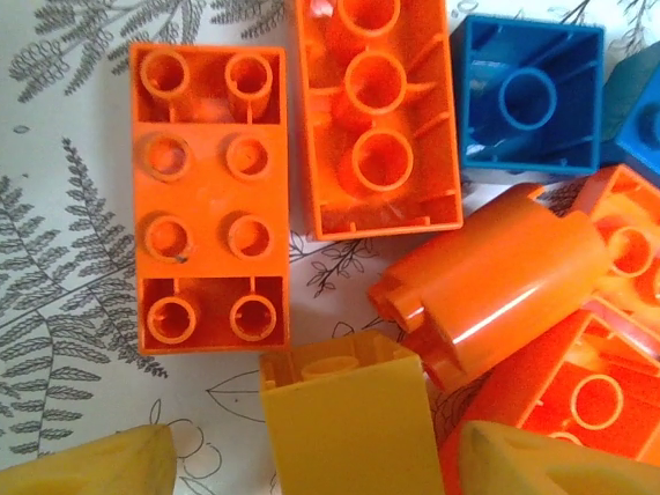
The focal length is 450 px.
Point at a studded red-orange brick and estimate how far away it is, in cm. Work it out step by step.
Pixel: (209, 197)
Endpoints: (208, 46), (214, 350)
Apparent size = sqrt((214 - 208)**2 + (350 - 46)**2) = 304 px
True size ~ 6.3 cm
Depth = focal length * true size / apparent size = 450 * 6.3 / 304 = 9.3 cm
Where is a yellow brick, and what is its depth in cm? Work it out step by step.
Pixel: (350, 444)
Endpoints: (277, 463), (433, 433)
Apparent size = sqrt((433 - 277)**2 + (463 - 433)**2) = 159 px
True size ~ 3.1 cm
Depth = focal length * true size / apparent size = 450 * 3.1 / 159 = 8.8 cm
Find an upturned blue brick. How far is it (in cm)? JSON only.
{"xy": [529, 97], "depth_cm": 10.2}
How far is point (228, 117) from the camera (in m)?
0.103
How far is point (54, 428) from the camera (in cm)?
11.0
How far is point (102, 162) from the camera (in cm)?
10.8
